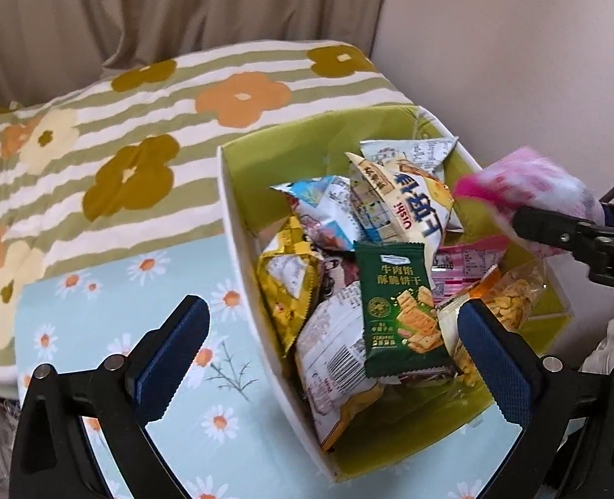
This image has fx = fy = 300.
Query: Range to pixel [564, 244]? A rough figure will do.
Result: 12 centimeters
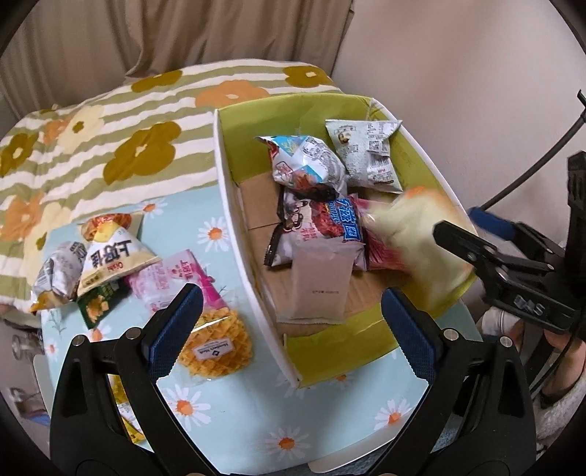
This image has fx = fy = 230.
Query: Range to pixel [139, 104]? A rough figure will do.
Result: 69 centimeters
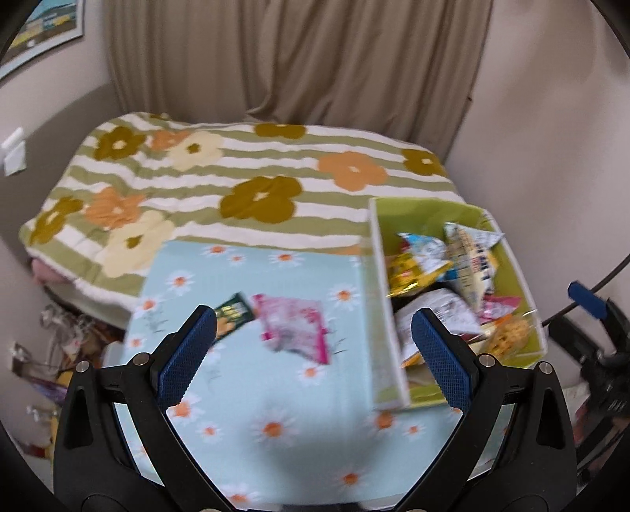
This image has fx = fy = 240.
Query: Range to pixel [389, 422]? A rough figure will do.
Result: 26 centimeters
